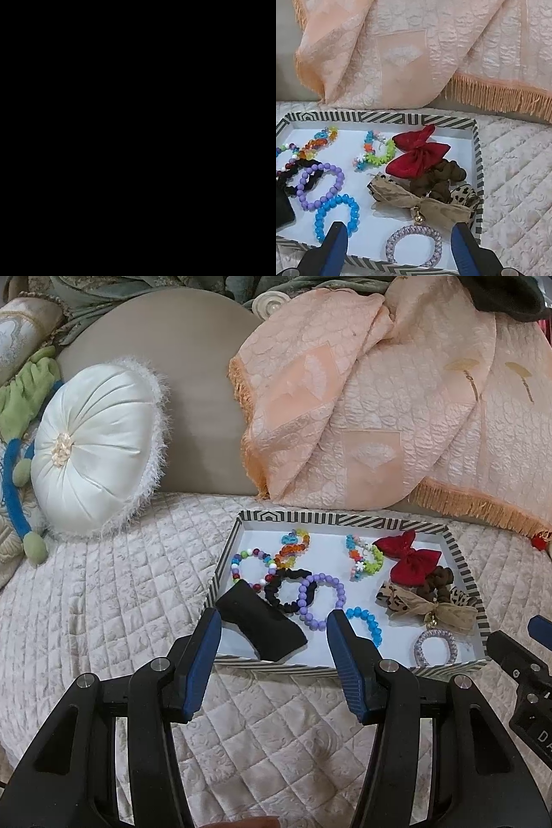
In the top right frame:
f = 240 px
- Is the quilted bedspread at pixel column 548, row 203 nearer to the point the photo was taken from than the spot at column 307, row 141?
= Yep.
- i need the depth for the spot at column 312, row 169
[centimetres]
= 30.4
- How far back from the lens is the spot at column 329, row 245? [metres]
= 0.087
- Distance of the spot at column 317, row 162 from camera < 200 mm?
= Nope.
